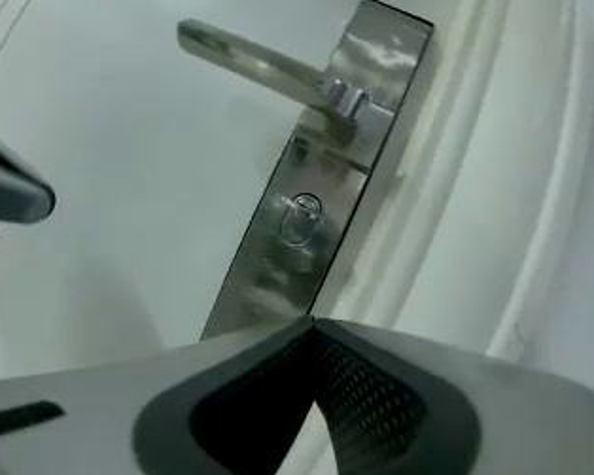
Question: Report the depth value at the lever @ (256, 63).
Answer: 14.7cm

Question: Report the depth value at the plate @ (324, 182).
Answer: 20.5cm

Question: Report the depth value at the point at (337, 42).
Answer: 20.6cm

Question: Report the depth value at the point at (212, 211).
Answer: 22.5cm

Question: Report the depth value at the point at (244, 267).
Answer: 21.7cm

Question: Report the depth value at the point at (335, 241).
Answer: 20.8cm

